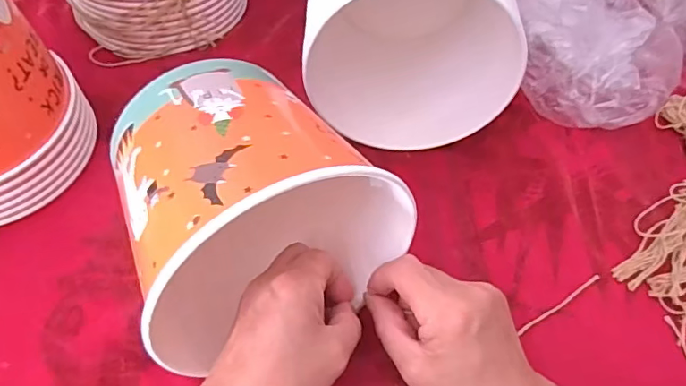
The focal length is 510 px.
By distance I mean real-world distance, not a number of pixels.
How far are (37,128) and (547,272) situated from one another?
0.397m

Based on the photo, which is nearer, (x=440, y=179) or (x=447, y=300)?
(x=447, y=300)

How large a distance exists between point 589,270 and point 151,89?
339 millimetres

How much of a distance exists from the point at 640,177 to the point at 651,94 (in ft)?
0.239

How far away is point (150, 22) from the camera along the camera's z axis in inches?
18.85

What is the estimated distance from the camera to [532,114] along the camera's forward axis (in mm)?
476

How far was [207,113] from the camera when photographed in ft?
0.923

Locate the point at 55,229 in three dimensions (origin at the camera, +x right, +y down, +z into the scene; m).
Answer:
(-0.216, 0.028, 0.391)

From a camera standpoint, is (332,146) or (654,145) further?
(654,145)

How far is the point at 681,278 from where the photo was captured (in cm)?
38.3

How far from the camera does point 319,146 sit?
10.53 inches

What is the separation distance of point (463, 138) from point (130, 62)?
32.5 centimetres

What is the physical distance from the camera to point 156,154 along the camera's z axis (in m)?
0.277

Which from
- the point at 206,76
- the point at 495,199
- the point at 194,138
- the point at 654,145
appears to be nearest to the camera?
the point at 194,138

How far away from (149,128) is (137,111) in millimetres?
24

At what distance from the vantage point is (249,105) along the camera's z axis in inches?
11.31

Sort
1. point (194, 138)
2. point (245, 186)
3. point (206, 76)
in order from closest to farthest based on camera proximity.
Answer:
1. point (245, 186)
2. point (194, 138)
3. point (206, 76)

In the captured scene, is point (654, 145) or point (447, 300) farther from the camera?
point (654, 145)

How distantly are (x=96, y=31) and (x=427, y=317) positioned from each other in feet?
1.383

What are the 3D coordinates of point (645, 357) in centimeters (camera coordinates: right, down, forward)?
(21.8, 11.9, 35.5)

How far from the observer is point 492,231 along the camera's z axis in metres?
0.407

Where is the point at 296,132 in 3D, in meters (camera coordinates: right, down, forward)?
(-0.024, -0.032, 0.274)

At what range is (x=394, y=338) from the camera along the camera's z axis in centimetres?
31.1
